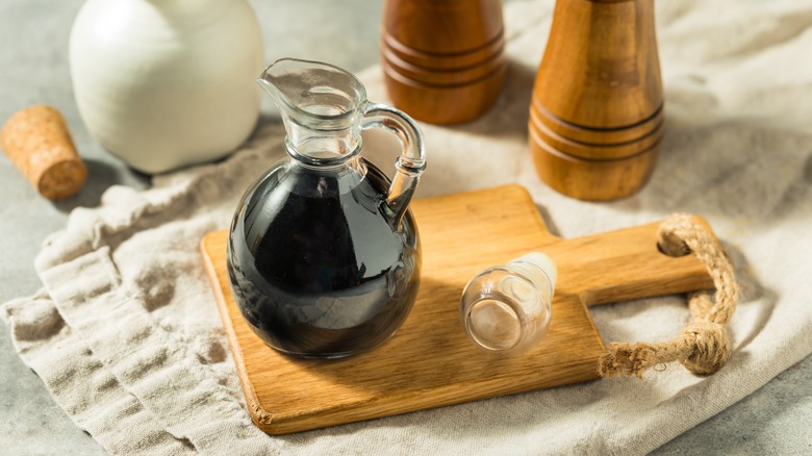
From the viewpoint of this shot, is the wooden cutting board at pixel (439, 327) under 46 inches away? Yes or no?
Yes
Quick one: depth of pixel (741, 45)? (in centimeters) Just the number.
100
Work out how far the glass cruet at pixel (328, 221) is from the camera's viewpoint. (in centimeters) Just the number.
71
